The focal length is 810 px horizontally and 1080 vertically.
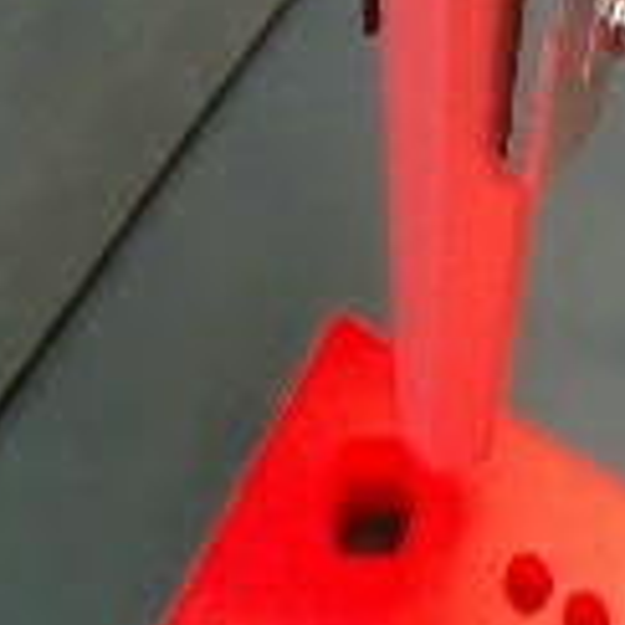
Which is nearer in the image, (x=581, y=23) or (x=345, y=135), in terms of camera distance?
(x=581, y=23)

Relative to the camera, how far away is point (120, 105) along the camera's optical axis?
1.325 feet

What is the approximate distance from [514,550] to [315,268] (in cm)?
15.4

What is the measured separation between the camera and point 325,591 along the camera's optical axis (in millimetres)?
263

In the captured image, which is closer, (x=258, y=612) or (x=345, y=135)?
(x=258, y=612)

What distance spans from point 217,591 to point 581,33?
0.199m

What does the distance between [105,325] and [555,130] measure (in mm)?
287

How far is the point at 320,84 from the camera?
0.431m

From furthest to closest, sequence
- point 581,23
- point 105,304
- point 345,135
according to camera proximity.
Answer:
point 345,135 → point 105,304 → point 581,23

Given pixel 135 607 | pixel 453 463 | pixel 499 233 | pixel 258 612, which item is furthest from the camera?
pixel 135 607

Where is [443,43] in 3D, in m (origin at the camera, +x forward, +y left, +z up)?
(0.120, -0.020, 0.031)

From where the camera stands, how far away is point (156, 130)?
16.38 inches

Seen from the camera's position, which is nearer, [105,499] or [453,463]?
[453,463]

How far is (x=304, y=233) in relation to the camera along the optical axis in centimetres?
38.9

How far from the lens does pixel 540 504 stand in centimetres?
26.5

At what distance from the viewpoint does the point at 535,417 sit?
332 mm

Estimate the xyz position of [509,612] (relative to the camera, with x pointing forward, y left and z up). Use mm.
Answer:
(252, -62, -70)

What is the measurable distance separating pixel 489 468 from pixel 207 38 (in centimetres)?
25.2

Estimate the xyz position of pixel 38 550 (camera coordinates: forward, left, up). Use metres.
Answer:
(0.336, 0.106, -0.069)

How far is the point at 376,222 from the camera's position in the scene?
0.386 meters

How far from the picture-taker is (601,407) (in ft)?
1.086

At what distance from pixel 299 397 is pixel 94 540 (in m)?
0.100
